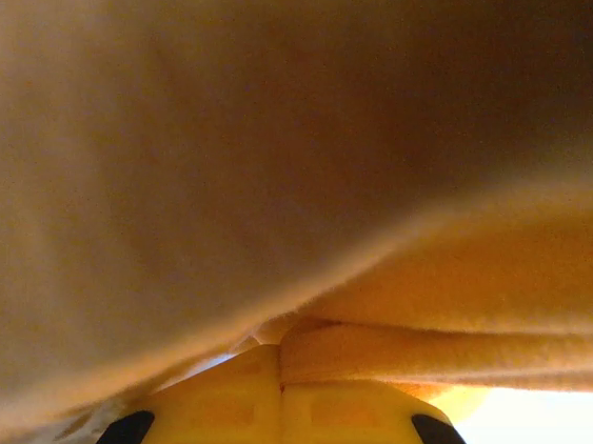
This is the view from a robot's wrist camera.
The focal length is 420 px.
How far is the folded hem at pixel x=422, y=350 located from pixel x=340, y=410?
Answer: 1.7 centimeters
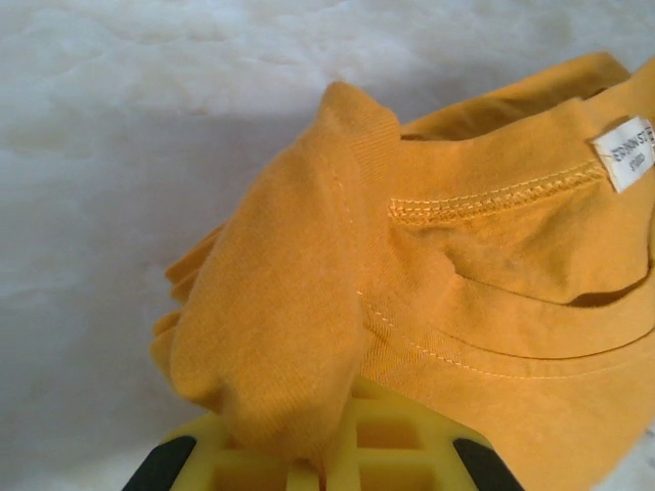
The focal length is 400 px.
How far is the t-shirt at pixel x=462, y=285 located from the table at pixel x=102, y=83?
A) 54.2 centimeters B) 17.4 centimeters C) 30.7 centimeters D) 9.8 centimeters
Answer: B)
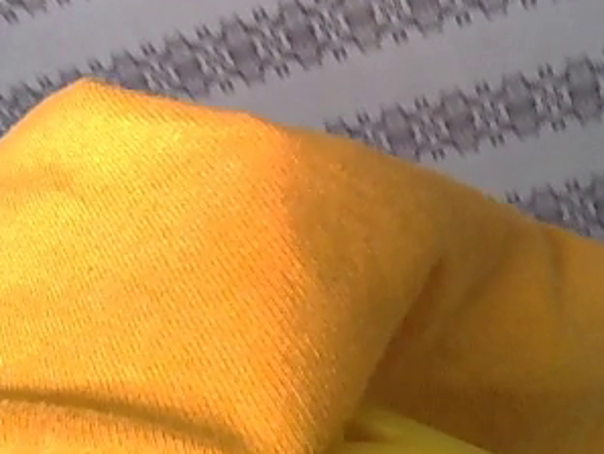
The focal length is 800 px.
How far is the t-shirt at pixel x=125, y=288 located from pixel x=43, y=302?
Answer: 1.0 centimeters
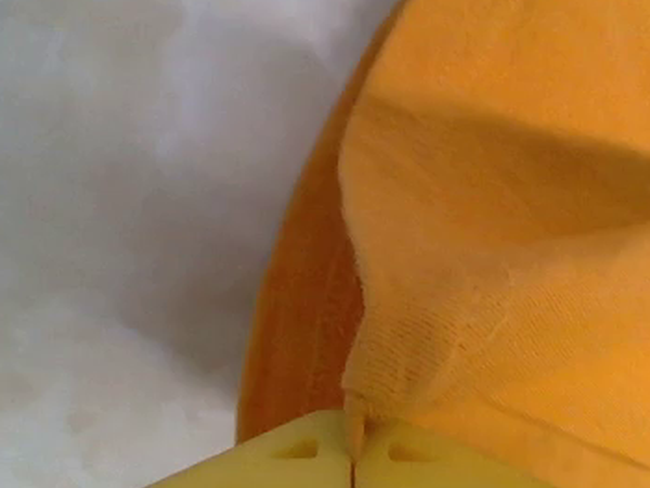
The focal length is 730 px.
How far is pixel x=344, y=115 located from pixel x=537, y=327?
A) 6.6 centimeters B) 3.1 centimeters
Answer: A)
